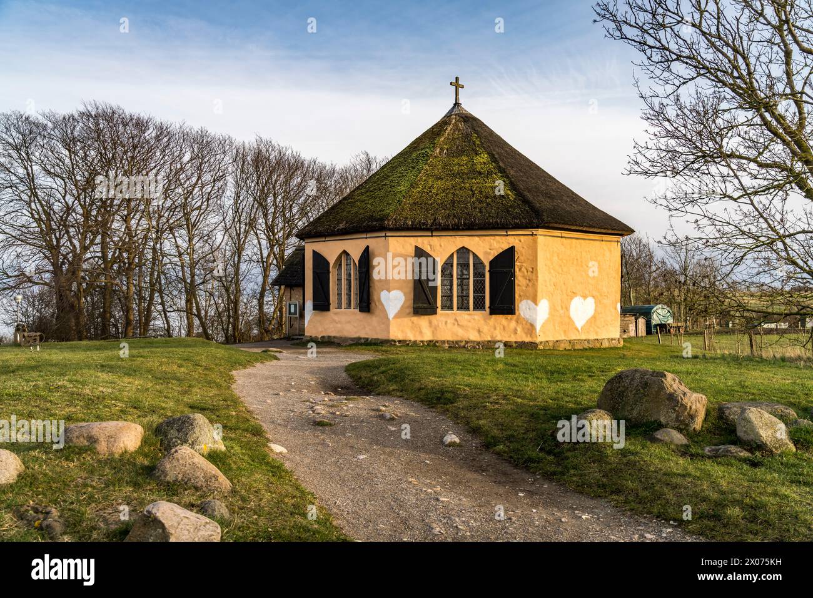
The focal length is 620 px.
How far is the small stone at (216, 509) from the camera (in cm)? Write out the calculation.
Endpoints: (199, 508), (229, 510)
Actual size ≈ 27.5 cm
Size in the image = √((229 - 199)² + (510 - 508)²) = 30 px
Distance from the camera = focal length · actual size / size in the image = 620 · 27.5 / 30 = 568.3 cm
